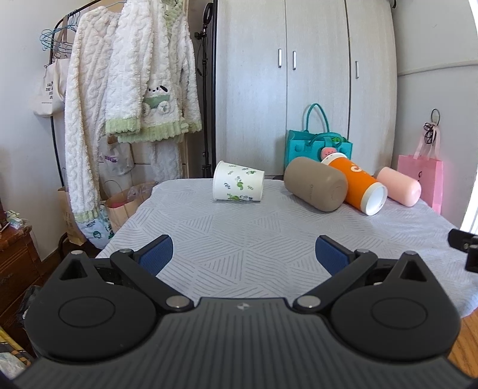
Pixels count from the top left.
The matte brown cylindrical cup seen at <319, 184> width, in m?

0.074

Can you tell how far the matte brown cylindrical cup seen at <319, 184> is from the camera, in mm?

342

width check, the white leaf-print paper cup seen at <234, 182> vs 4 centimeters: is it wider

Yes

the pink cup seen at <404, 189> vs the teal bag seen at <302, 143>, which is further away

teal bag

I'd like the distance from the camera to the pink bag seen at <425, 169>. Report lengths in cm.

77.0

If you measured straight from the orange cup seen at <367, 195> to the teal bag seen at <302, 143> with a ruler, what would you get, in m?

0.599

